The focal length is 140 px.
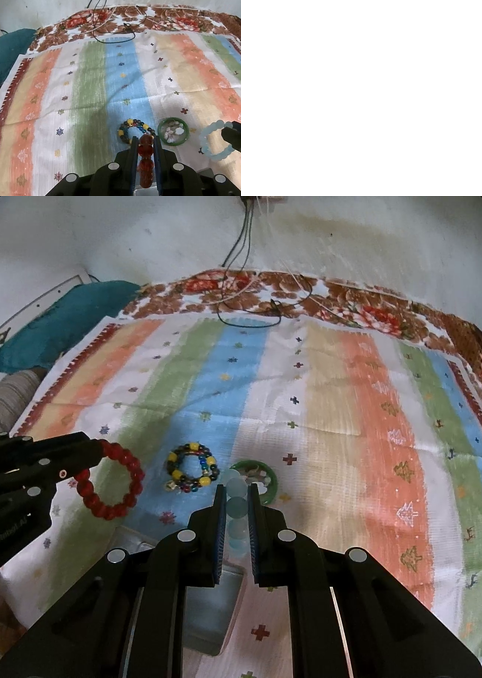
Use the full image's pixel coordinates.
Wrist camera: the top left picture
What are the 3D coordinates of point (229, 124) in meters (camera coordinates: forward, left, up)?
(0.125, -0.129, -0.031)

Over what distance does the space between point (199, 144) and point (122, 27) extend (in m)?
0.667

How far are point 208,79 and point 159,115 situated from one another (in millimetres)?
234

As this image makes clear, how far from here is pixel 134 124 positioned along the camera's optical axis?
31.9 centimetres

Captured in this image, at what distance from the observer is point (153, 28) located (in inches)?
25.69

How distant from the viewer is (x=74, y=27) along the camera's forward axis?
0.720 meters

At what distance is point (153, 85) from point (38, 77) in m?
0.451

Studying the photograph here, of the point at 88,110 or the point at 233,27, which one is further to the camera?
the point at 233,27

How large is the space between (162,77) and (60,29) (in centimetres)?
69.8

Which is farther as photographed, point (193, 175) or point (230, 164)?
point (230, 164)

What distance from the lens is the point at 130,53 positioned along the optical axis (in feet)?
1.668

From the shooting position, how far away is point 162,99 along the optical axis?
1.160 ft

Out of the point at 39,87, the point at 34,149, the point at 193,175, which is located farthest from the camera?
the point at 39,87

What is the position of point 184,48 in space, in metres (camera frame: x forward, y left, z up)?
(0.519, -0.265, 0.217)

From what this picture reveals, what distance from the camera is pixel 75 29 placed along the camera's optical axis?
705 mm

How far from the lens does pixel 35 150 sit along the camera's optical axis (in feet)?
0.954

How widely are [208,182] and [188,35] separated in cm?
72.9

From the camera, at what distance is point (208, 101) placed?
0.332m

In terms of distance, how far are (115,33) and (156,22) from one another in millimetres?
252

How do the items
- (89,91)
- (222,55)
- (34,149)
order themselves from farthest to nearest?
(222,55)
(89,91)
(34,149)

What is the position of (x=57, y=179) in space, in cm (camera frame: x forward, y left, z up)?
(24.3, 14.8, -17.2)

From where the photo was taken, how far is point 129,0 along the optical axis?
0.735 meters

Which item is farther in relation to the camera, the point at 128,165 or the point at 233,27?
the point at 233,27
